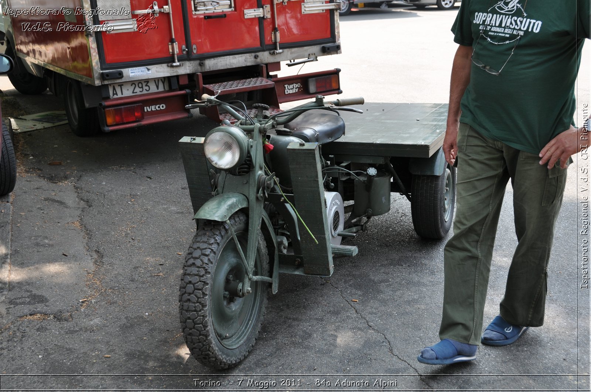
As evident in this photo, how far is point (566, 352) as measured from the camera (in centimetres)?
308

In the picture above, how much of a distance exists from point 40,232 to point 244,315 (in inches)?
89.4

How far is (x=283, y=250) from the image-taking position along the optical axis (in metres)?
3.44

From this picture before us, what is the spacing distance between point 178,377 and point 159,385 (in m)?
0.10

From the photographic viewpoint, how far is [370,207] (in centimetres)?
406

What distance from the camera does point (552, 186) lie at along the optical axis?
9.00 ft

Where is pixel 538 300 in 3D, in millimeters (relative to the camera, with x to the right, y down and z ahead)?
(1278, 552, 3078)

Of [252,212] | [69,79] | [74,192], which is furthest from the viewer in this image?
[69,79]

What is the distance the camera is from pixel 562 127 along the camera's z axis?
2.66 meters

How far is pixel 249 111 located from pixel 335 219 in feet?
4.53

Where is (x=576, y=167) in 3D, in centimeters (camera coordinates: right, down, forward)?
(281, -28, 584)

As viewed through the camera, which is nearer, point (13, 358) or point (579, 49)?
point (579, 49)

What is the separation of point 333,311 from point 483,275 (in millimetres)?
997

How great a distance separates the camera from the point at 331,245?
3.56m

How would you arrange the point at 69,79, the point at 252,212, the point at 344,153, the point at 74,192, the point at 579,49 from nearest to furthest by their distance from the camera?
the point at 579,49
the point at 252,212
the point at 344,153
the point at 74,192
the point at 69,79

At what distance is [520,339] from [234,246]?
5.39 ft

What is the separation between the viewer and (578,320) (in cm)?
337

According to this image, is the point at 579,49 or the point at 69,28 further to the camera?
the point at 69,28

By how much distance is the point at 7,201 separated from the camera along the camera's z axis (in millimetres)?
5168

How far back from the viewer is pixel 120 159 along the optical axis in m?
6.60

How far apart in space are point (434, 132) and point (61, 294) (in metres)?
2.75

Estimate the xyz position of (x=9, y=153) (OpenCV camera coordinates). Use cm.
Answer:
(-257, -38, 525)

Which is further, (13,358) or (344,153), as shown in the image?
(344,153)
